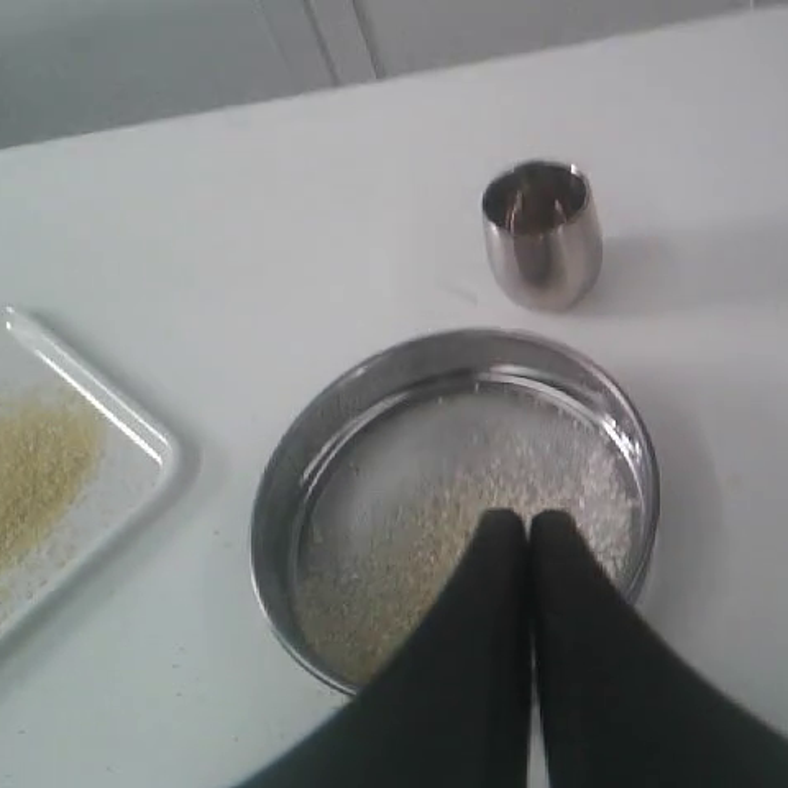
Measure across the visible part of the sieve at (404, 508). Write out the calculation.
Physical size ≈ 21.0 cm
Edge pixels: (253, 559), (645, 428)
Size in the image = √((645 - 253)² + (559 - 428)²) = 413 px
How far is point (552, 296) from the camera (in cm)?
51.3
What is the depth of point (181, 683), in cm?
41.5
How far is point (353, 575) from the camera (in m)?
0.436
